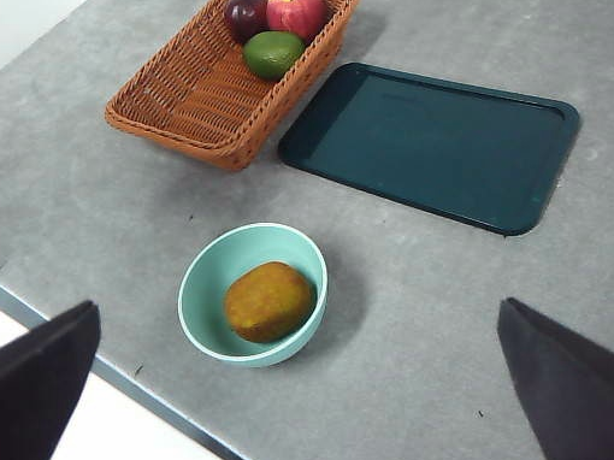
Please tell me whether the black tray or the bowl is farther from the camera.
a) the black tray
b) the bowl
a
What's the camera depth reading for the desk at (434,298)?
a) 786 millimeters
b) 441 millimeters
b
What distance is the basket from the camera at?
a) 269 millimeters
b) 666 millimeters
c) 1046 millimeters
d) 423 millimeters
b
